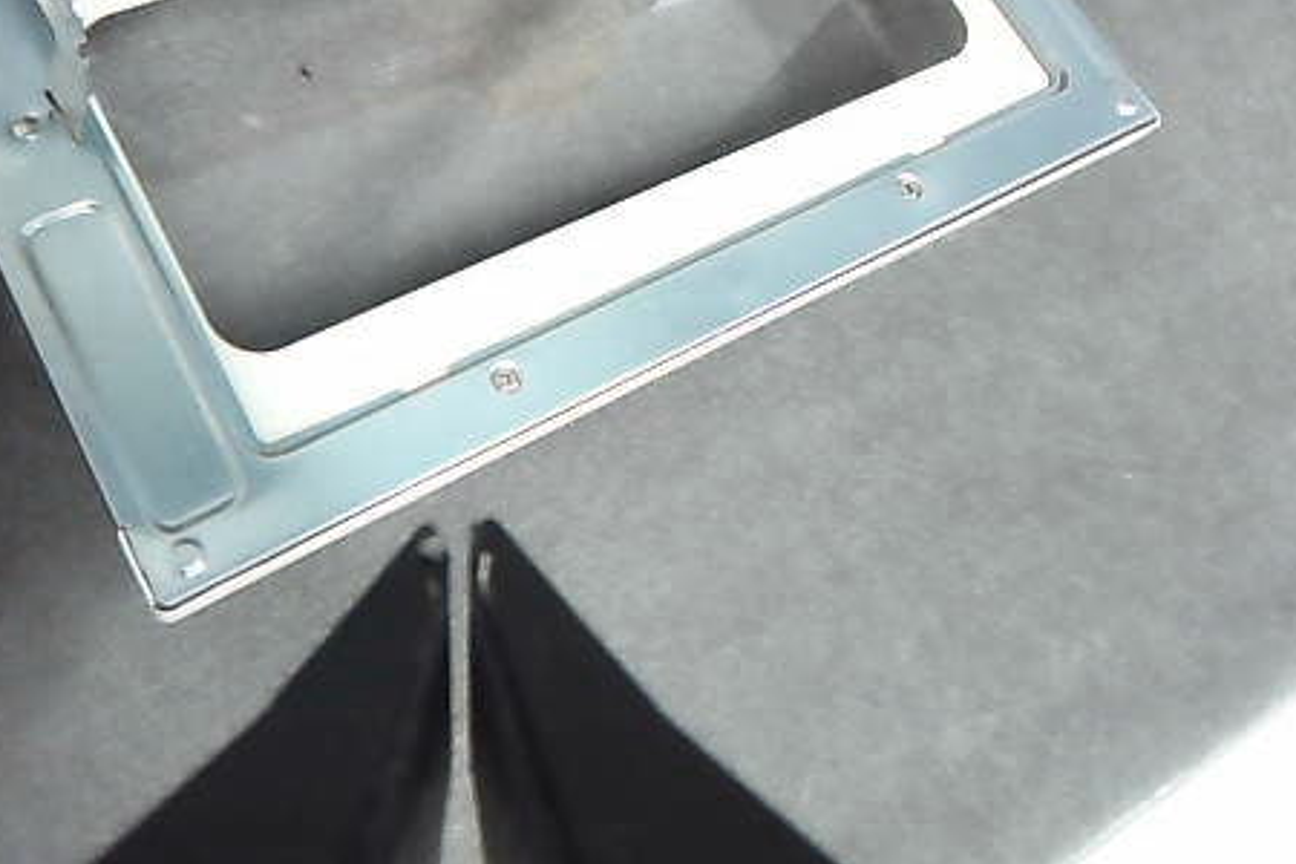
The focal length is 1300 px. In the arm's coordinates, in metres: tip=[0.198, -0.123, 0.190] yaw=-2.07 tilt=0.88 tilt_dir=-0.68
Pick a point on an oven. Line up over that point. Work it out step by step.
Oven: pixel (387, 110)
Going straight down, the gripper lands at: (299, 752)
Gap right in the picture ≈ 0.013 m
Gap up in the picture ≈ 0.160 m
Picture right, in the arm's axes = (cos(yaw), sin(yaw)) = (cos(-2.07), sin(-2.07)) = (-0.479, -0.878)
Picture up, in the arm's axes = (-sin(yaw), cos(yaw)) = (0.878, -0.479)
Move = gap right · picture right + gap up · picture up = 0.013 · (-0.479, -0.878) + 0.160 · (0.878, -0.479) = (0.134, -0.088) m
New position = tip + move = (0.198, -0.123) + (0.134, -0.088) = (0.332, -0.211) m
Distance to move = √(0.134² + (-0.088)²) = 0.160 m
Lined up before moving (within 0.02 m)? 0.160 ≥ 0.02, so no
